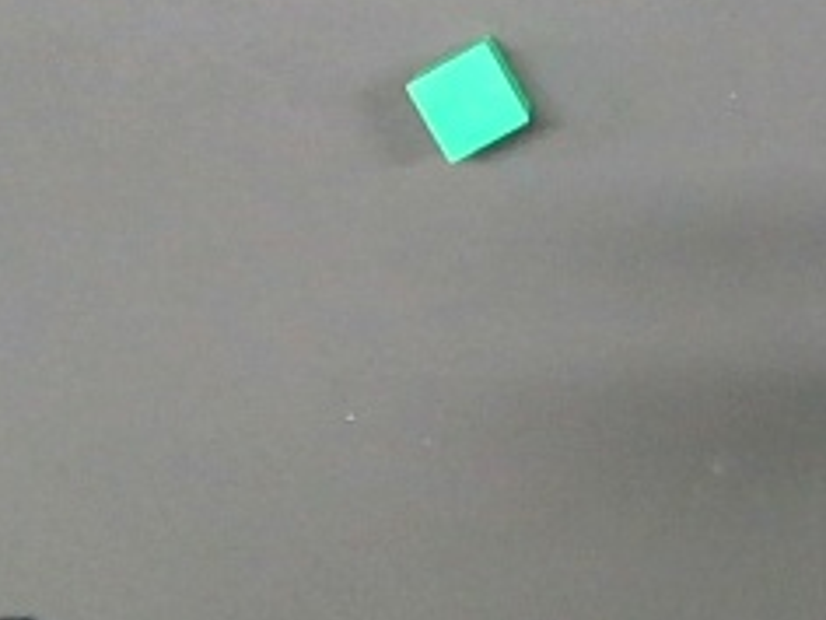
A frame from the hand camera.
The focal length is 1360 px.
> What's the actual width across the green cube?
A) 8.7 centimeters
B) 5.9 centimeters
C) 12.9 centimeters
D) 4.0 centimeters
D) 4.0 centimeters
